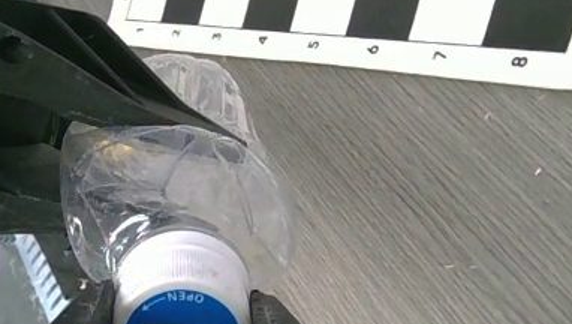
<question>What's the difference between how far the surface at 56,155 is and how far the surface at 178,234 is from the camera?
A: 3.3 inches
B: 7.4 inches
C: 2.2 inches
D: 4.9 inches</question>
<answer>A</answer>
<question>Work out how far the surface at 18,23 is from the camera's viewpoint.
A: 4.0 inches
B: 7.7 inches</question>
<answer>B</answer>
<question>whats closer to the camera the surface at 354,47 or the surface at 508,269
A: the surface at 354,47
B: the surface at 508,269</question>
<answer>B</answer>
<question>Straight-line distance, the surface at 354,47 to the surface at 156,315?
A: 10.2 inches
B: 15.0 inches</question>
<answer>A</answer>
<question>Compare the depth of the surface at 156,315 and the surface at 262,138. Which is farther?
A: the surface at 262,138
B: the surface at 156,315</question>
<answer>A</answer>
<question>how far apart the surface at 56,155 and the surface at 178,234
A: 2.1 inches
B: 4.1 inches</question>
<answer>B</answer>
